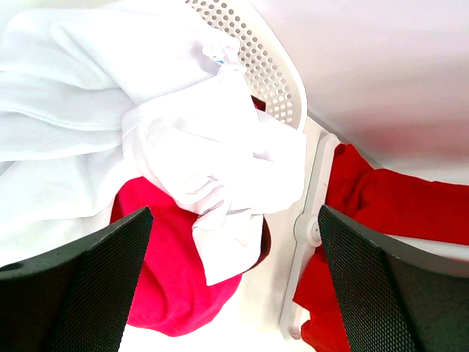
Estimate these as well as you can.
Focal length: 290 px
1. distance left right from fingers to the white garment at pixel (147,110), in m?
Roughly 0.066 m to the left for the white garment at pixel (147,110).
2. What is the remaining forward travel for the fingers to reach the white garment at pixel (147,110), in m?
0.097 m along the approach axis.
